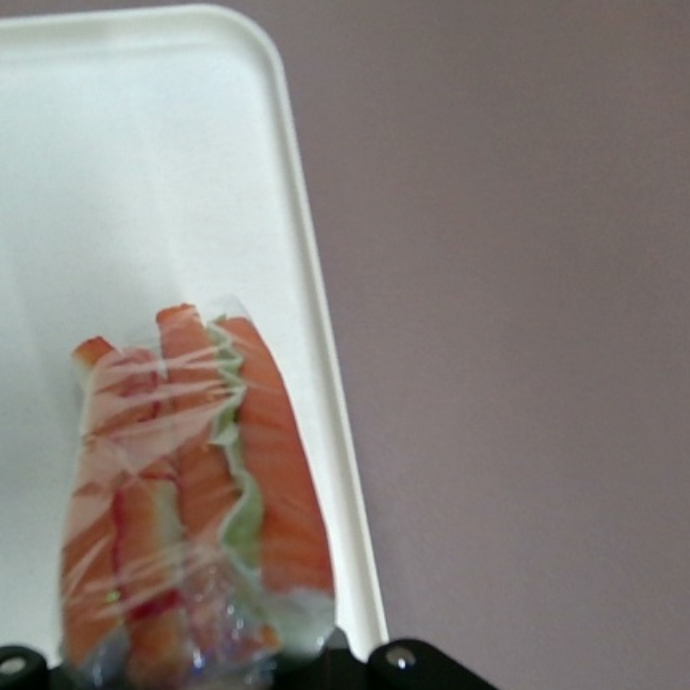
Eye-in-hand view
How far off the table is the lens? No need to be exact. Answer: 267 millimeters
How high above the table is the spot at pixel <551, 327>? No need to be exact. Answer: 0 millimeters
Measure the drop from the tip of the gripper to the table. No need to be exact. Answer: 108 millimeters
